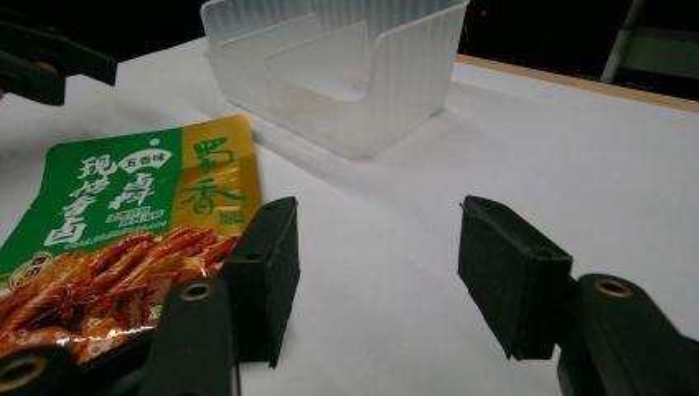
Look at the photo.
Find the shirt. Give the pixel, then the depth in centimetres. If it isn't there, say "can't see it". can't see it
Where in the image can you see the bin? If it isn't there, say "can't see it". (x=347, y=70)
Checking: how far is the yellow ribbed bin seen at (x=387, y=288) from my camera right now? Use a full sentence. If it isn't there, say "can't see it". can't see it
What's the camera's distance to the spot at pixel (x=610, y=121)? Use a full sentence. Judging by eye, the spot at pixel (x=610, y=121) is 30.6 cm from the camera.
